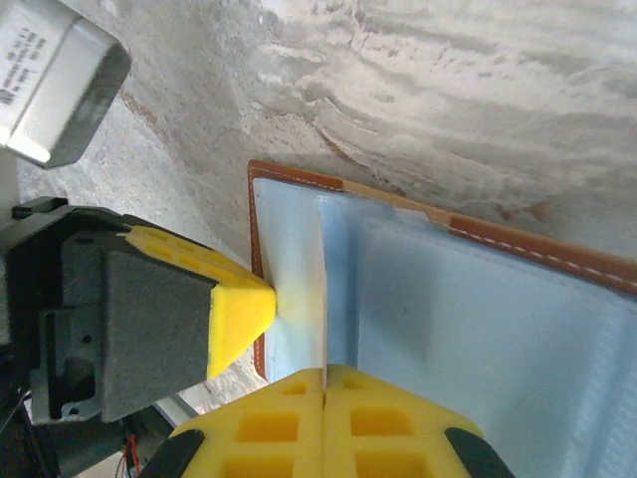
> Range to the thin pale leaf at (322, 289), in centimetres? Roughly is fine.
13 centimetres
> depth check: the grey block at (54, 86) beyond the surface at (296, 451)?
Yep
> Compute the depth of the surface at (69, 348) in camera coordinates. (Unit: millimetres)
126 millimetres
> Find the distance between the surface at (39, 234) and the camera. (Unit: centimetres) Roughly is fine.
11 centimetres
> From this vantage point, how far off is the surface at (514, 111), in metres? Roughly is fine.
0.09 metres
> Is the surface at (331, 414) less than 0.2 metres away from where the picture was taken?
Yep
